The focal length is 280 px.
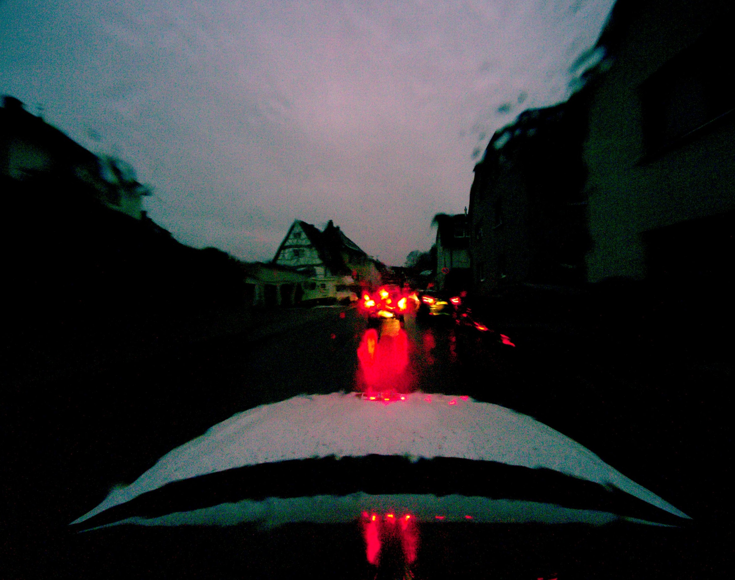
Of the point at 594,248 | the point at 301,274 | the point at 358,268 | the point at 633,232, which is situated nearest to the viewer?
the point at 633,232

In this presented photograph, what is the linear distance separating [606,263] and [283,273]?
25.6m

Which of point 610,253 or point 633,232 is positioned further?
point 610,253

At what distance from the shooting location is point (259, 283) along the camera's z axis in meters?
23.1

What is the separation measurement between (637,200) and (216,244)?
10.6 m

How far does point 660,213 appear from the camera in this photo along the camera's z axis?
15.9 ft

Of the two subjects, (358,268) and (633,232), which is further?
(358,268)

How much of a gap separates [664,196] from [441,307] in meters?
8.90

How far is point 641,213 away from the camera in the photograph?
17.1ft

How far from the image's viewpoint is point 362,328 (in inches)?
452

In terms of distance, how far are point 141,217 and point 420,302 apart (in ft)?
34.8

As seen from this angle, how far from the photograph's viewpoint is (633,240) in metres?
5.39

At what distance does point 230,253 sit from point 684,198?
10982mm

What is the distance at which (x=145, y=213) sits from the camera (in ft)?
18.7

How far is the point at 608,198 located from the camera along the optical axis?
5.99 meters

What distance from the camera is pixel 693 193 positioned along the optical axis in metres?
4.34

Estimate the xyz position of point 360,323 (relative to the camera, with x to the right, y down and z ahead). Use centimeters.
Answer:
(-52, 151, 1188)

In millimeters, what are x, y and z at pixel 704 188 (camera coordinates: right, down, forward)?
(5047, -1494, 4178)

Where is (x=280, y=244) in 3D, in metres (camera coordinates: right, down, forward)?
(-12.36, -5.83, 36.81)

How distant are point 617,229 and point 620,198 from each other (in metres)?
0.61

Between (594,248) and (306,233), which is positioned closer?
(594,248)

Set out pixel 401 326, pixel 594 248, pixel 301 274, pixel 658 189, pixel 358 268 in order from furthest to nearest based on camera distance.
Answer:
pixel 358 268, pixel 301 274, pixel 401 326, pixel 594 248, pixel 658 189

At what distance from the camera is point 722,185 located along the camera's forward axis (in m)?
3.95
